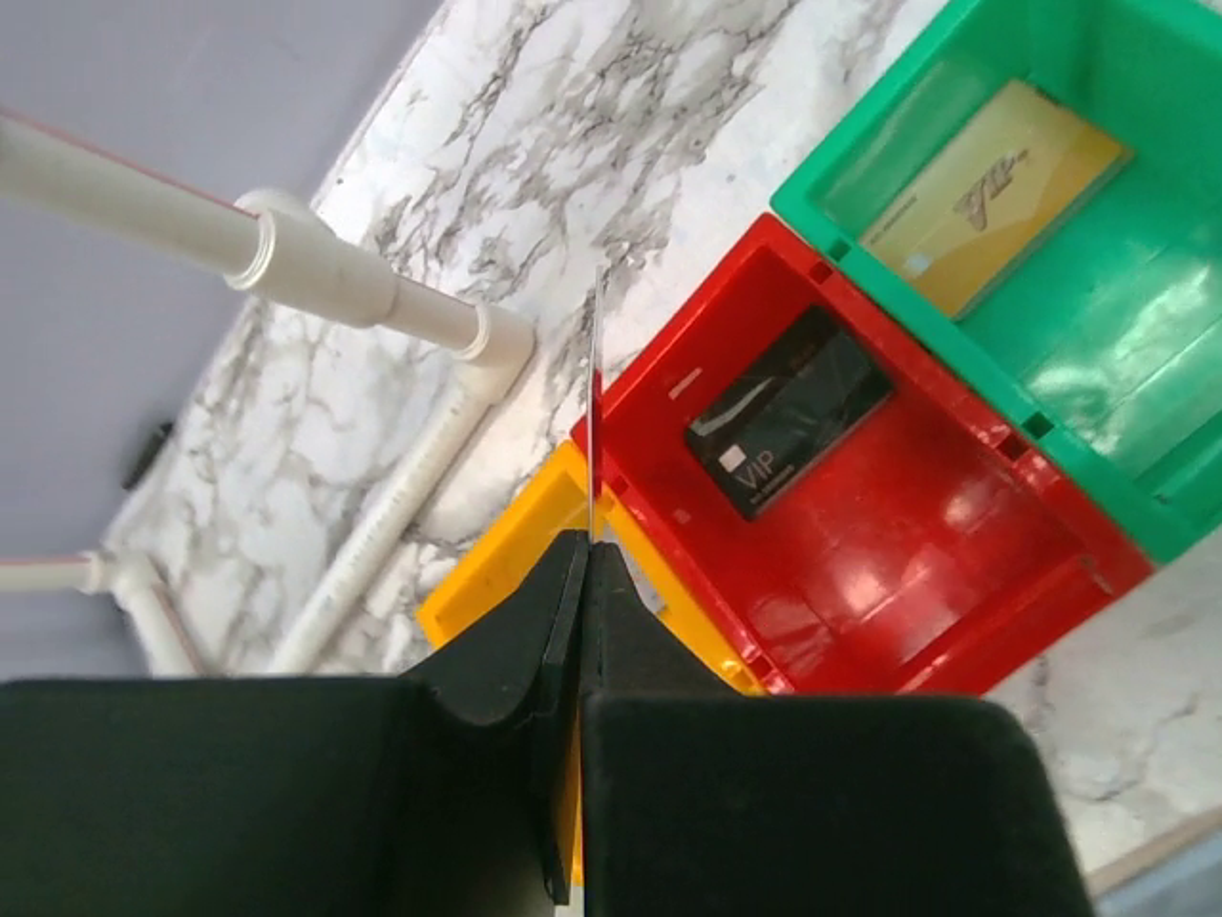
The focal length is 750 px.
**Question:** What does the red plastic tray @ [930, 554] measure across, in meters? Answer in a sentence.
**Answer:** Edge to edge, the red plastic tray @ [930, 554] spans 0.118 m.

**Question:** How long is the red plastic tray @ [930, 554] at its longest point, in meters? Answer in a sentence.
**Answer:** The estimated length of the red plastic tray @ [930, 554] is 0.180 m.

